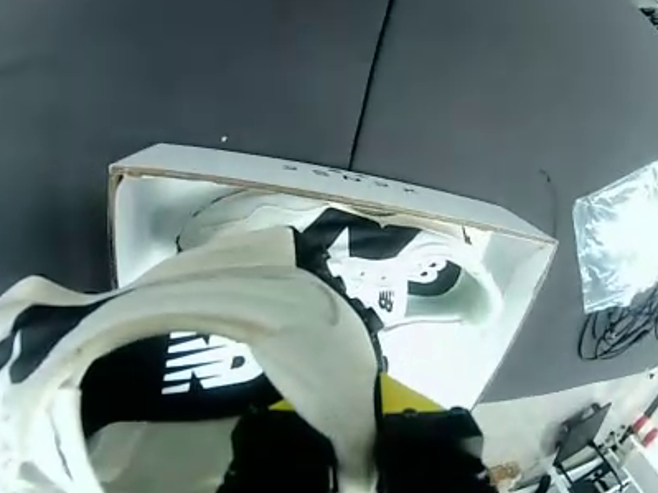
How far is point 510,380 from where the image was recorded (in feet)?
1.628

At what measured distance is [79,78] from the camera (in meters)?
0.255

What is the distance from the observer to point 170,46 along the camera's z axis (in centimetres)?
26.2

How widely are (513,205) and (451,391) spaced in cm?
23.2

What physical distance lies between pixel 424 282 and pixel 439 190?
98mm

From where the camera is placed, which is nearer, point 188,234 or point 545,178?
point 188,234

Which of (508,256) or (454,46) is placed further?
(508,256)

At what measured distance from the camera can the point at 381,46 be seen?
0.938 feet

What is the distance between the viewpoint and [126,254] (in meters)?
0.253

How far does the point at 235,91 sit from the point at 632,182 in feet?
1.726

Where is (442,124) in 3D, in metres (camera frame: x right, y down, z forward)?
(0.113, -0.124, 0.322)

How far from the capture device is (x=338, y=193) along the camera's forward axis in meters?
0.239

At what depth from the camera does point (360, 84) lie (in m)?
0.299

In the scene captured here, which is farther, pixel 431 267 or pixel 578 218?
pixel 578 218

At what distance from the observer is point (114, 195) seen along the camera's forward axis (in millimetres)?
217

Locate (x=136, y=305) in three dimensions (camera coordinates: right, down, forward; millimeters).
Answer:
(-64, 19, 101)

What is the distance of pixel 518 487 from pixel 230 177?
3.877m

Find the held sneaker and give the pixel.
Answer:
(152, 378)
